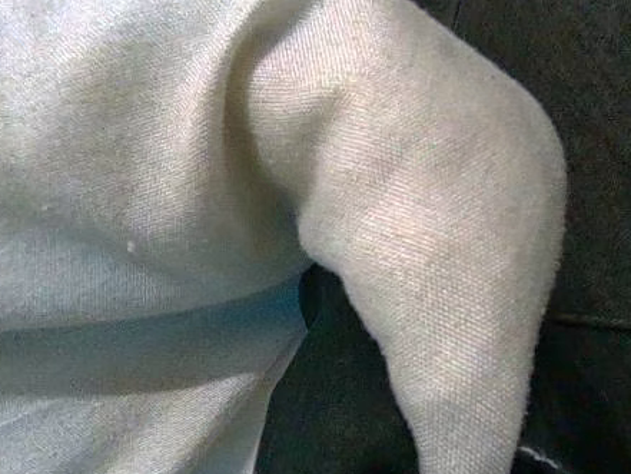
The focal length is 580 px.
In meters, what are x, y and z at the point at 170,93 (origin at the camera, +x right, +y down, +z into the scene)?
(-0.015, -0.015, 0.063)

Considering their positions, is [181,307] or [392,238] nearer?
[392,238]

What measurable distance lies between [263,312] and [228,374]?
0.011 meters

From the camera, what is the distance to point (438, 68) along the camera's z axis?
6.2cm

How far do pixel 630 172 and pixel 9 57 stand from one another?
0.729 ft

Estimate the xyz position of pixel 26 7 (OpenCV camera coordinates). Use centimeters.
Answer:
(-3.2, -2.5, 6.8)

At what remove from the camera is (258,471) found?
62 mm

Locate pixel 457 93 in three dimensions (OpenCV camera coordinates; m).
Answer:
(0.015, -0.015, 0.060)

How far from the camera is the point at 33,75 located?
0.063m

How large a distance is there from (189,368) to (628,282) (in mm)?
193

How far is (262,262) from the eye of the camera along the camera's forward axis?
0.077 meters

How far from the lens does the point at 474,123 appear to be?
59 mm

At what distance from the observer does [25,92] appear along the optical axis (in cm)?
6.3

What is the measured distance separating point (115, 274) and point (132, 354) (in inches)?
0.84

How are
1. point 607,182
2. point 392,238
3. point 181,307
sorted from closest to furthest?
point 392,238
point 181,307
point 607,182

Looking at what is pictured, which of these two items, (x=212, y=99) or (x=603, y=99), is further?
(x=603, y=99)

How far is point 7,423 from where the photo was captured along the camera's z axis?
90mm

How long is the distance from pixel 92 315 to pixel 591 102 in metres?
0.230

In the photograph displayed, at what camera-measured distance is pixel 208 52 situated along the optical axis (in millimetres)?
63

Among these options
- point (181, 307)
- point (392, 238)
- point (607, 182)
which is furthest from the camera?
point (607, 182)

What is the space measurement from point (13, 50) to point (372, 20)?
0.038 metres

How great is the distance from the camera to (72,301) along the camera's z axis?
0.075 metres

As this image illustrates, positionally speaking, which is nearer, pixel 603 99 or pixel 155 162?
pixel 155 162
